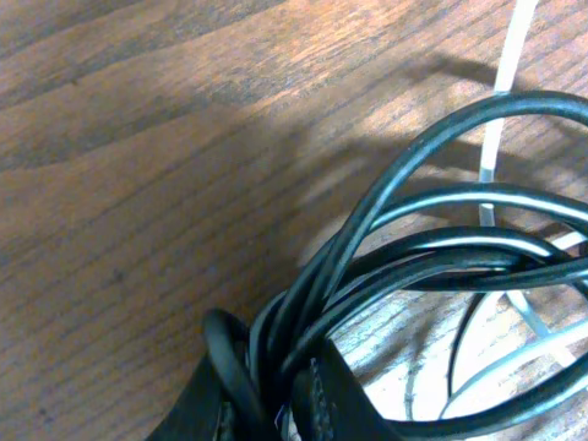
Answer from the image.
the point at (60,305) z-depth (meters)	0.09
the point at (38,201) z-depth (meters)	0.09
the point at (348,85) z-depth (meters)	0.10
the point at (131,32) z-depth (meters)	0.10
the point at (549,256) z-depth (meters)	0.09
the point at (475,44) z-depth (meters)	0.11
